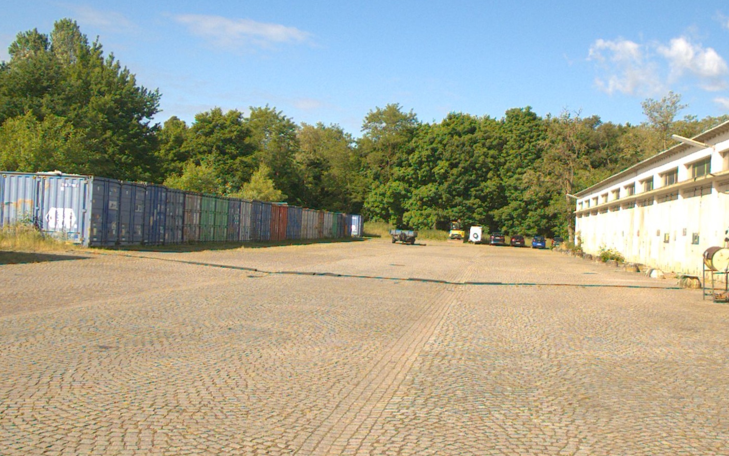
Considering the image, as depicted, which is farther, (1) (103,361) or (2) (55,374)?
(1) (103,361)

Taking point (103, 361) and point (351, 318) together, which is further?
point (351, 318)

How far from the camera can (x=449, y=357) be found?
10247mm

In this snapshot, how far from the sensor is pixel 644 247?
47411 millimetres

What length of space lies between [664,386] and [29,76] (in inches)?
2528

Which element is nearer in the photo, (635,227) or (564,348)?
(564,348)

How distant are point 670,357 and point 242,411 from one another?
6274mm

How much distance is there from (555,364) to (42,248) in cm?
2322

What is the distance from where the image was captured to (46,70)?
65.5 m

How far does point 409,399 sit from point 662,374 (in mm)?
3363

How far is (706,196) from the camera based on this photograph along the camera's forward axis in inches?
1341

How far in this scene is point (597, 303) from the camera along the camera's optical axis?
19.5 m

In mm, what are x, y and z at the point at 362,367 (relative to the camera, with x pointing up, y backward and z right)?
(-1465, -9247, -24)

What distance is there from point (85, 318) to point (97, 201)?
20831mm

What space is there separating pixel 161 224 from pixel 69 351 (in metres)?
29.9

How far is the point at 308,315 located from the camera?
13865 millimetres

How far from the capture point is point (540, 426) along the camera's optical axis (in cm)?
657

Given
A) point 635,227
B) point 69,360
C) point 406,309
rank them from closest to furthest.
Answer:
point 69,360, point 406,309, point 635,227

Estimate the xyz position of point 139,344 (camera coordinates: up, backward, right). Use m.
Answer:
(-1.27, -9.64, -2.57)

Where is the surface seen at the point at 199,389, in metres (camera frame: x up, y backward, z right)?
(-1.35, -7.33, -1.44)

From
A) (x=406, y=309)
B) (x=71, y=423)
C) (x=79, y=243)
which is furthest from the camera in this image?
(x=79, y=243)

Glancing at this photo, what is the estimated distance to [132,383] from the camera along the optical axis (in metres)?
7.39

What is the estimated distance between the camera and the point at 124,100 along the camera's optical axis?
2940 inches
